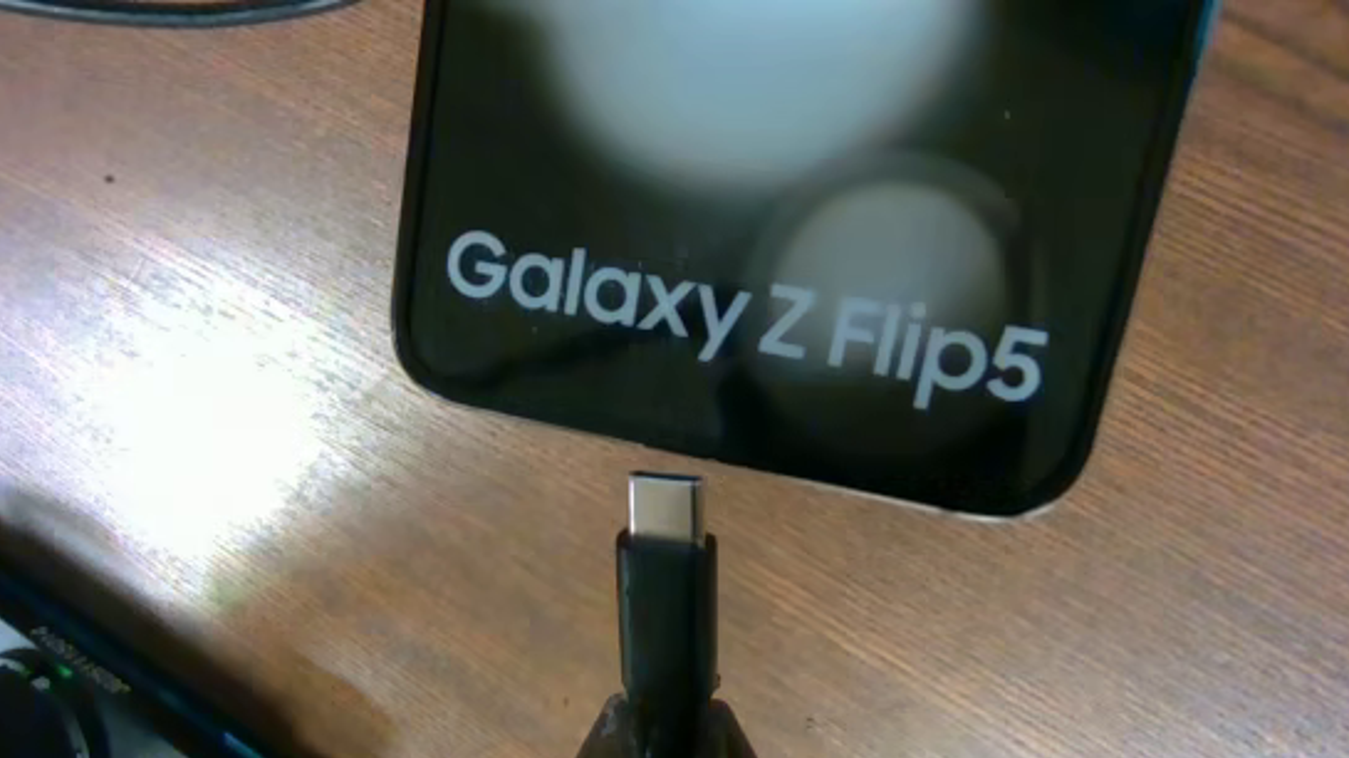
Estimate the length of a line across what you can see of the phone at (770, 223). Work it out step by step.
True size ≈ 6.9 cm
Edge pixels: (408, 185), (1139, 262)
Apparent size = √((1139 − 408)² + (262 − 185)²) = 735 px
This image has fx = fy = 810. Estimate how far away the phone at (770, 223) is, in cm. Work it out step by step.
Distance = focal length × true size ÷ apparent size = 810 × 6.9 ÷ 735 = 7.6 cm
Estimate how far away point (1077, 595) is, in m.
0.22
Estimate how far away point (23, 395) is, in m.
0.31
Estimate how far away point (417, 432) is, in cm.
26.6
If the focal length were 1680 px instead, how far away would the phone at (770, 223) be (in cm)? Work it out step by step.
Distance = focal length × true size ÷ apparent size = 1680 × 6.9 ÷ 735 = 15.8 cm
